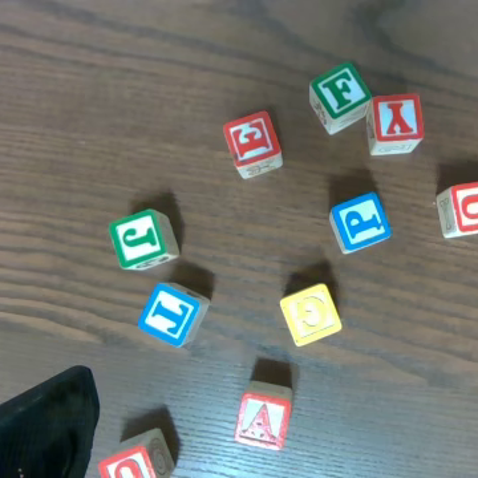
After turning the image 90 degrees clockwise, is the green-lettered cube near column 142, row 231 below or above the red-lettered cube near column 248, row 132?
above
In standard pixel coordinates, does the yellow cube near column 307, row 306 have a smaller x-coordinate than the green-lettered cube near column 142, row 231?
no
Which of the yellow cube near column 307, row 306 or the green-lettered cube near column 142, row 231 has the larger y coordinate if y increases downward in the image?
the yellow cube
